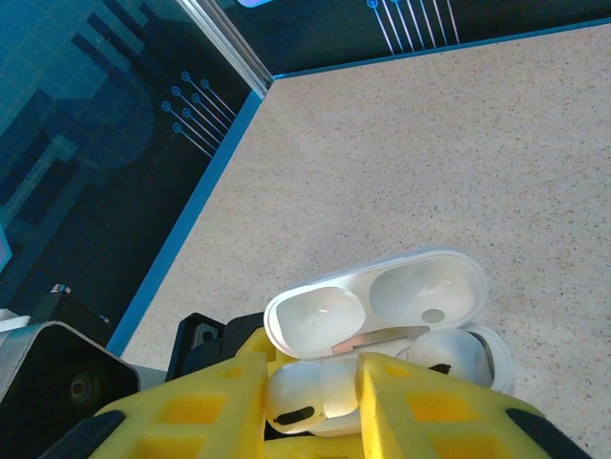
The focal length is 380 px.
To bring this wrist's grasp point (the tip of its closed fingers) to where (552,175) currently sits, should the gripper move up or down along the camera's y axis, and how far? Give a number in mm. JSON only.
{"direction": "up", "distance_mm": 95}

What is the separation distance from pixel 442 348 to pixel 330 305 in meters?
0.031

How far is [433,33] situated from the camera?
571mm

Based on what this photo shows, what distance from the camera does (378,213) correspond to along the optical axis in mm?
480

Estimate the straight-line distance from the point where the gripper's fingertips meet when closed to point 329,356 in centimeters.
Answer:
1.1

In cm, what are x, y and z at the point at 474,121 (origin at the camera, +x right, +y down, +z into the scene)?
(21.2, -14.0, 46.8)

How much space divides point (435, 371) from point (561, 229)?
13.92 inches

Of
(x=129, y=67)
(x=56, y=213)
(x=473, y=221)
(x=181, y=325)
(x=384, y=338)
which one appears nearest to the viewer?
(x=384, y=338)

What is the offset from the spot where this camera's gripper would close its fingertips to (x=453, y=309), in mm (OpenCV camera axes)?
(36, -15, 1)

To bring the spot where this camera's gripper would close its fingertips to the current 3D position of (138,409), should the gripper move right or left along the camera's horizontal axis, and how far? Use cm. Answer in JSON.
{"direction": "left", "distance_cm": 3.0}

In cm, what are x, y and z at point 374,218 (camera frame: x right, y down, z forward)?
(8.7, -1.9, 47.9)

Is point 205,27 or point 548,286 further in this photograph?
point 205,27

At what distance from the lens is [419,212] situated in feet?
1.471

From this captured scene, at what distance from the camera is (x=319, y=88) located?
2.253 ft

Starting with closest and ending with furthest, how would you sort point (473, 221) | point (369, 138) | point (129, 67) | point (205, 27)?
point (473, 221), point (369, 138), point (129, 67), point (205, 27)

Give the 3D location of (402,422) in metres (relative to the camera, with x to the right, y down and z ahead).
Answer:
(0.015, 0.030, 0.060)

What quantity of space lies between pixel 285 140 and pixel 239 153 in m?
0.115

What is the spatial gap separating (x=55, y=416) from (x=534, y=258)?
38.6cm

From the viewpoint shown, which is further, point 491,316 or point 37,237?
point 37,237

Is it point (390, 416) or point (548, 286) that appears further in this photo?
point (548, 286)

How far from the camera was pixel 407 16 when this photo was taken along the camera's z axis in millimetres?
564

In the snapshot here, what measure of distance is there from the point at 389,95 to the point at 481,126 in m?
0.169

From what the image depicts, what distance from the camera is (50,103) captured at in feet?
1.857

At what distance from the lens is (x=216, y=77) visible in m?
0.774

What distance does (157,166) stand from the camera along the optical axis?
708 mm

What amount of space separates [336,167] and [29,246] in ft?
1.604

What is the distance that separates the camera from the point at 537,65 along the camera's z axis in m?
0.458
